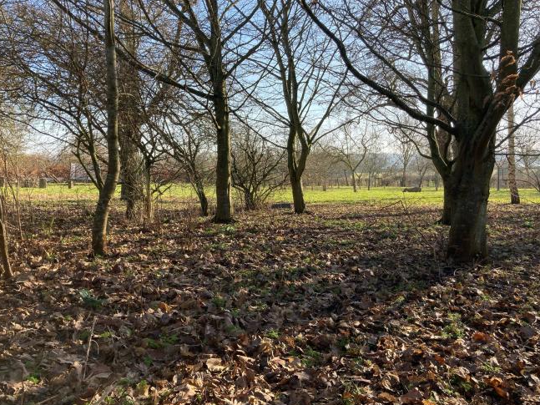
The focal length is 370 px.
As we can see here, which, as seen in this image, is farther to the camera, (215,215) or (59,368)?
(215,215)

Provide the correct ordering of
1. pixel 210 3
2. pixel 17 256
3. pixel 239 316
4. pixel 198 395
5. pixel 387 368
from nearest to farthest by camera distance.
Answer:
pixel 198 395 → pixel 387 368 → pixel 239 316 → pixel 17 256 → pixel 210 3

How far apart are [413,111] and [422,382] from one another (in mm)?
3973

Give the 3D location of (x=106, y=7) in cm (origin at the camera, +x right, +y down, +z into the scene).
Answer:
(-247, -293, 559)

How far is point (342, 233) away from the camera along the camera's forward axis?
8800 millimetres

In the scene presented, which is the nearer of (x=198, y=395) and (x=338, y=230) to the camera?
(x=198, y=395)

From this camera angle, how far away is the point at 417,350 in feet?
11.1

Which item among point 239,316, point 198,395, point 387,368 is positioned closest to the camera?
point 198,395

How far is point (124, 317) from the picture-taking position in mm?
3800

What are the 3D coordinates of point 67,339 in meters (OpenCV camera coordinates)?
(-1.84, 1.24, 3.33)

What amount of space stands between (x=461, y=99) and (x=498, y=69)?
1.29 metres

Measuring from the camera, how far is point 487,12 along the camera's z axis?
24.6 feet

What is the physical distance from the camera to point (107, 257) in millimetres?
5919

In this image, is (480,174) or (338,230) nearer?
(480,174)

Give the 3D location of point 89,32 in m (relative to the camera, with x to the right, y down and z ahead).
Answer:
(-3.72, -3.51, 7.63)

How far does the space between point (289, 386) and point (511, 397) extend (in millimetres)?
1706

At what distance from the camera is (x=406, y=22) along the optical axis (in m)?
6.34

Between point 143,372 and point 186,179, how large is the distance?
8.56 meters

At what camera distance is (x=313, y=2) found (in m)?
5.06

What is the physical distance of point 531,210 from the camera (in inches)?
551

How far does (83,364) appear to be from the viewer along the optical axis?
115 inches

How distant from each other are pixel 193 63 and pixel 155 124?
1858 millimetres

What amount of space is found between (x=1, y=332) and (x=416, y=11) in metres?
7.57
